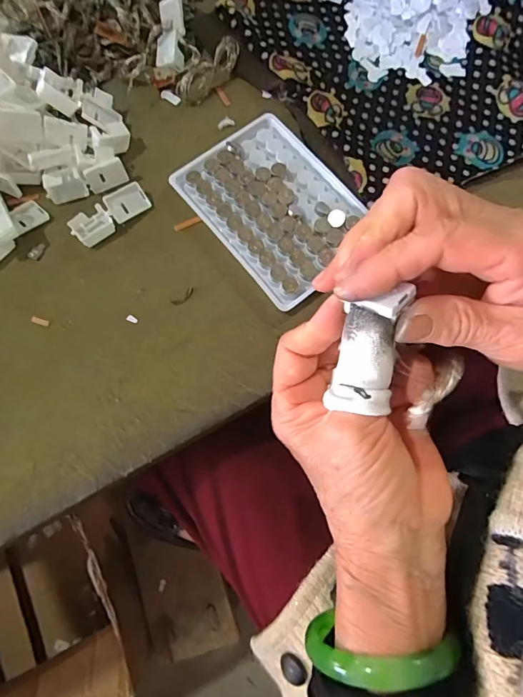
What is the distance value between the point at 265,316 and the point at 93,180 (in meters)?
0.157

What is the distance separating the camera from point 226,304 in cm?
28.2

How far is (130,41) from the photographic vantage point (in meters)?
0.325

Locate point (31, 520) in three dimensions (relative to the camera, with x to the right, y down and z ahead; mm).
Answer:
(-132, 99, 245)

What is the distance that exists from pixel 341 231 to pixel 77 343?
0.189 meters

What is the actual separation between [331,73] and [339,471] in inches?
11.81

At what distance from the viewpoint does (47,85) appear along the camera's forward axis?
274 mm

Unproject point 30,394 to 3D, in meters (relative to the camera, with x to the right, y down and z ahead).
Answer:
(-0.144, 0.029, 0.265)

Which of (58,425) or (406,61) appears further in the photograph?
(406,61)

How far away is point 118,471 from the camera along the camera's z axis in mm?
254

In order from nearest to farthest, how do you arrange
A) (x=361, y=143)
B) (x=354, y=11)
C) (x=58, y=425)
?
(x=58, y=425), (x=361, y=143), (x=354, y=11)

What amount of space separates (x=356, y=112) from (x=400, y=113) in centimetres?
3.3

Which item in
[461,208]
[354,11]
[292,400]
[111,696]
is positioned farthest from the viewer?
[111,696]

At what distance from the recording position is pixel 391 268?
171 mm

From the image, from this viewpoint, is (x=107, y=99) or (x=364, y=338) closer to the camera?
(x=364, y=338)

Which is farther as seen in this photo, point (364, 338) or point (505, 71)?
point (505, 71)

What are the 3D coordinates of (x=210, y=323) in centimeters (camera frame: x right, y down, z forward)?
(-3.4, -1.6, 27.9)

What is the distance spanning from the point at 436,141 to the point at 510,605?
29.4 cm

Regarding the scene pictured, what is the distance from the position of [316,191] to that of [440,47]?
16.3 cm

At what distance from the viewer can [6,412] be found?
262 mm

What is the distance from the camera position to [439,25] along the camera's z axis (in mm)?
332

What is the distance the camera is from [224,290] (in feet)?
0.931

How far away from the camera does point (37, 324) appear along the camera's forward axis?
275 millimetres
